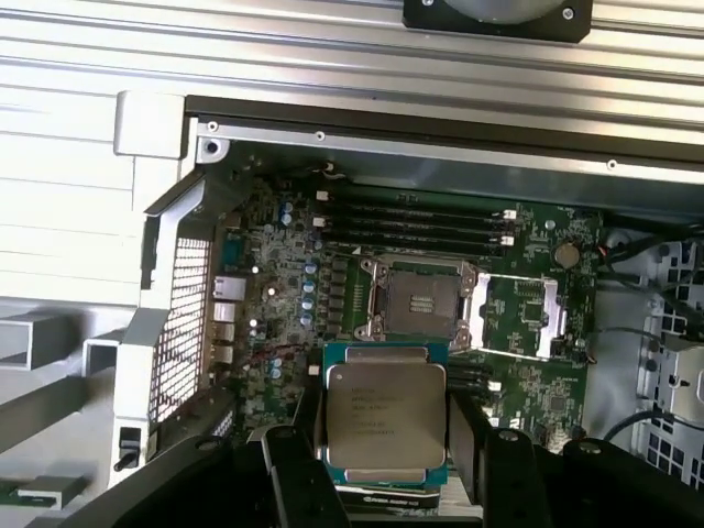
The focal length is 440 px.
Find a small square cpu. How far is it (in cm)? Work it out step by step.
Position in the image: (385, 389)
Endpoints: (385, 343), (385, 482)
Apparent span = 482 - 343 = 139 px
Physical span ≈ 5.0 cm
Depth = focal length · physical span / apparent span = 440 · 5.0 / 139 = 15.8 cm
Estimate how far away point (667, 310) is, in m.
0.356
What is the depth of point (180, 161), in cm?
20.3
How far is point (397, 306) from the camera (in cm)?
35.0
